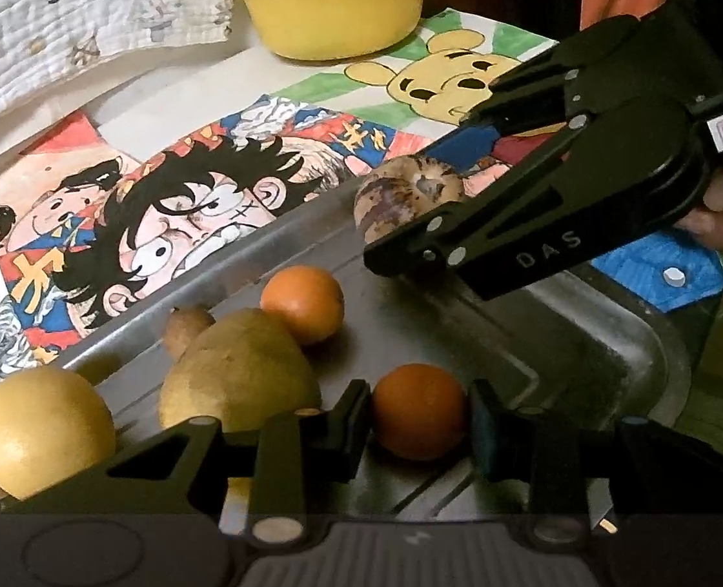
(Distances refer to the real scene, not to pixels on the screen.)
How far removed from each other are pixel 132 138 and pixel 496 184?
0.36 meters

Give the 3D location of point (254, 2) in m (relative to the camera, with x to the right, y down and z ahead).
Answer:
(-0.107, -0.265, 0.375)

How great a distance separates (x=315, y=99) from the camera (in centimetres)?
37.3

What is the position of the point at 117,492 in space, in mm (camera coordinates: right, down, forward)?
(-42, 33, 68)

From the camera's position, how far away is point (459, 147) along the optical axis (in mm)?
211

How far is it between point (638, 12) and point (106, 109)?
0.67 m

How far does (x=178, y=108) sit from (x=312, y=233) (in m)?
0.27

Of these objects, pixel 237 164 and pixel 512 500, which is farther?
pixel 237 164

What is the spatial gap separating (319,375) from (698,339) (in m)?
0.16

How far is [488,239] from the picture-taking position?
5.58 inches

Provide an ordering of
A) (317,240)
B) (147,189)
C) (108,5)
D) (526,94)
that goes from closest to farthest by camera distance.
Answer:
(526,94) → (317,240) → (147,189) → (108,5)

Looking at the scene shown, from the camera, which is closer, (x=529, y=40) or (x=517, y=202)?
(x=517, y=202)

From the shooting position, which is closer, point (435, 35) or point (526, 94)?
point (526, 94)

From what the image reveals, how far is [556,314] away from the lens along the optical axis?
0.20 metres

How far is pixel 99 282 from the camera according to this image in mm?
259

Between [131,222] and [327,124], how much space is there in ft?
0.51

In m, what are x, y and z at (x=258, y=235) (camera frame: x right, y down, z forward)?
(-0.054, -0.029, 0.243)

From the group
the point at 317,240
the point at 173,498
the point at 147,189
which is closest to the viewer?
the point at 173,498

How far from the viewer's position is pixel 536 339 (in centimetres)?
19.2

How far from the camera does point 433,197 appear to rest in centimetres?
20.2

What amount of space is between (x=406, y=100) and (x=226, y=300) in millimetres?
224

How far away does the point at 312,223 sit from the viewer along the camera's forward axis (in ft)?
0.82

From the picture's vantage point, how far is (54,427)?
143 mm
